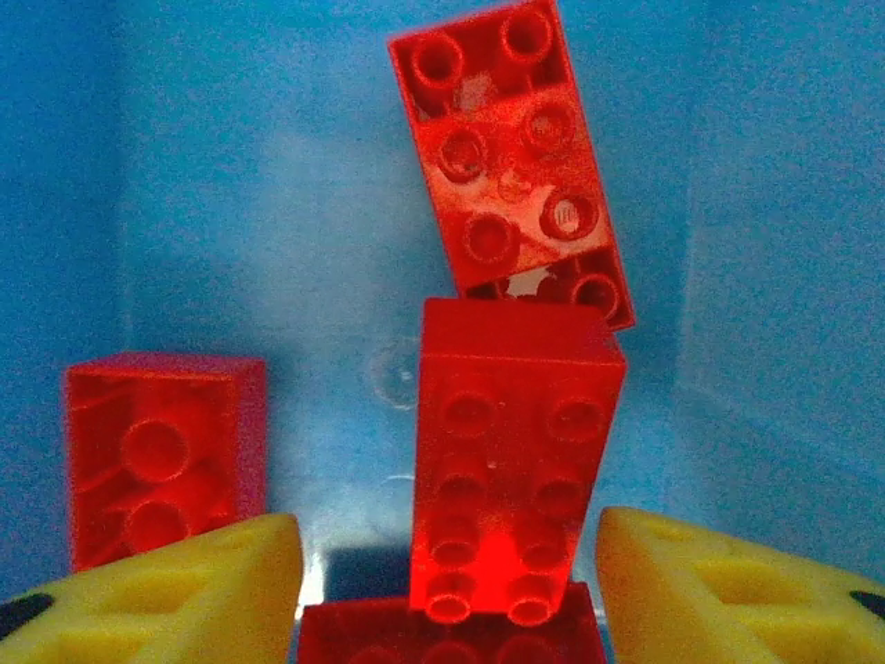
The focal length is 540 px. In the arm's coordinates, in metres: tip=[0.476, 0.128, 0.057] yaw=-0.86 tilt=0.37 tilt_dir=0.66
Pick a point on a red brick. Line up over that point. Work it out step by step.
Red brick: at (512, 457)
Where the gripper would land: (450, 531)
Offset right in the image ≈ 0.011 m
Offset up in the image ≈ 0.014 m
Image right, in the arm's axes = (cos(yaw), sin(yaw)) = (cos(-0.86), sin(-0.86)) = (0.652, -0.758)
Image up, in the arm's axes = (-sin(yaw), cos(yaw)) = (0.758, 0.652)
Move = offset right · image right + offset up · image up = 0.011 · (0.652, -0.758) + 0.014 · (0.758, 0.652) = (0.018, 0.001) m
New position = tip + move = (0.476, 0.128) + (0.018, 0.001) = (0.494, 0.129) m
Length of the move = √(0.018² + 0.001²) = 0.018 m
Already lined up (within 0.02 m)? 0.018 < 0.02, so yes
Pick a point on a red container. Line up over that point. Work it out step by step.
Red container: at (166, 464)
Where the gripper would land: (450, 531)
Offset right in the image ≈ -0.054 m
Offset up in the image ≈ 0.011 m
Image right, in the arm's axes = (cos(yaw), sin(yaw)) = (cos(-0.86), sin(-0.86)) = (0.652, -0.758)
Image up, in the arm's axes = (-sin(yaw), cos(yaw)) = (0.758, 0.652)
Move = offset right · image right + offset up · image up = -0.054 · (0.652, -0.758) + 0.011 · (0.758, 0.652) = (-0.027, 0.048) m
New position = tip + move = (0.476, 0.128) + (-0.027, 0.048) = (0.449, 0.176) m
Length of the move = √((-0.027)² + 0.048²) = 0.055 m
Already lined up (within 0.02 m)? 0.055 ≥ 0.02, so no
